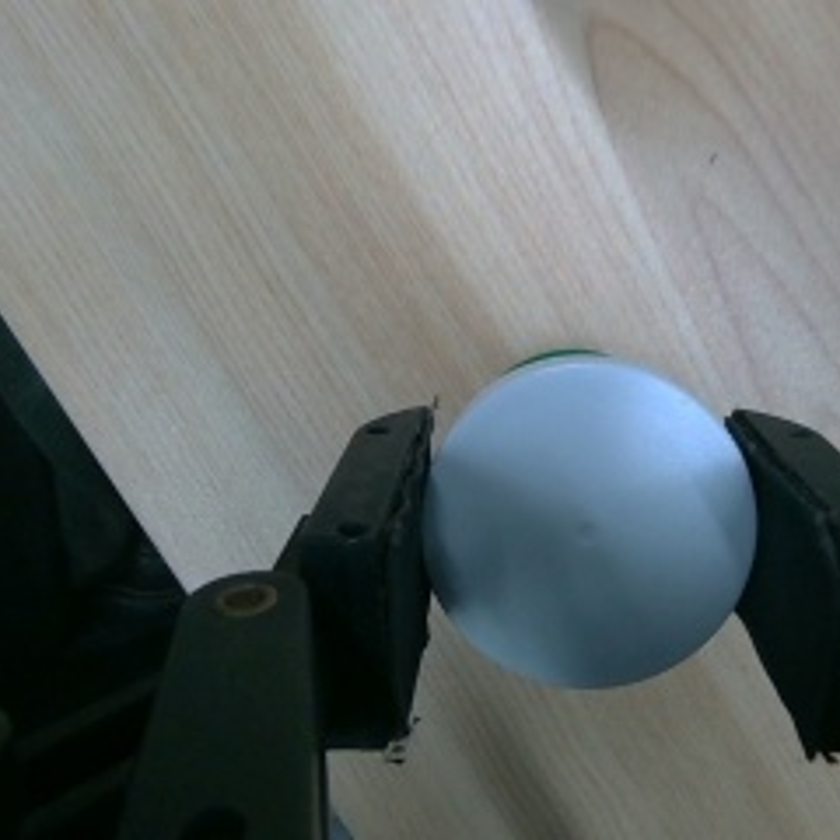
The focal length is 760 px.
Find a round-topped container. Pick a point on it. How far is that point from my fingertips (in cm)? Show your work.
Where the fingertips would meet: pixel (573, 463), depth ~ 11.2 cm
Round-topped container: pixel (586, 523), depth ~ 8.5 cm
Ahead = object depth - fingertip depth = 8.5 - 11.2 = -2.7 cm
Right of the fingertips ~ -0.1 cm
Down from the fingertips ~ 0.5 cm
Distance = sqrt(ahead**2 + right**2 + down**2) = sqrt((-2.7)**2 + (-0.1)**2 + 0.5**2) = 2.7 cm
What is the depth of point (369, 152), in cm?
14.9
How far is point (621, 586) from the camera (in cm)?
8.5
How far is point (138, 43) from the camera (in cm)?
14.9
